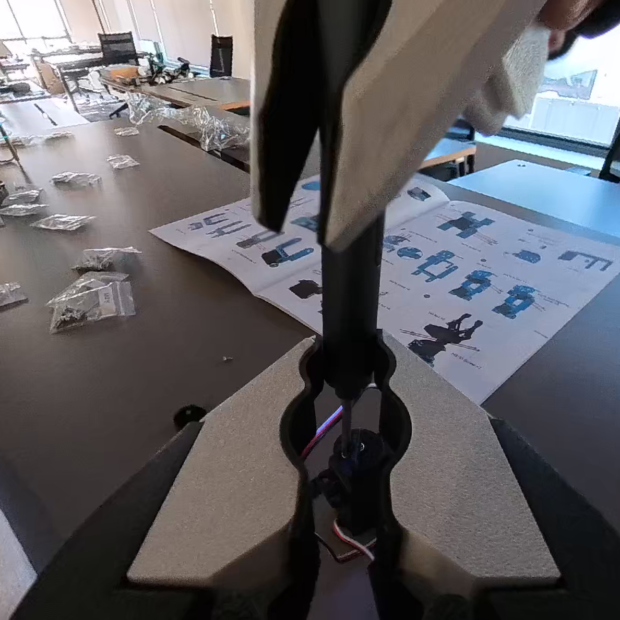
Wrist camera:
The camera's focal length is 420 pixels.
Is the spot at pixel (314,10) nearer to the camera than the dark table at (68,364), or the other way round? spot at pixel (314,10)
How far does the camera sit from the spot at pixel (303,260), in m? 0.407
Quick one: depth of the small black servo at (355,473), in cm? 15.6
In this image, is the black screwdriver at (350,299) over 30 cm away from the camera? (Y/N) N
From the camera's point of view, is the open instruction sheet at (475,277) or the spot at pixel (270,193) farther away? open instruction sheet at (475,277)
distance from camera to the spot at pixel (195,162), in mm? 745
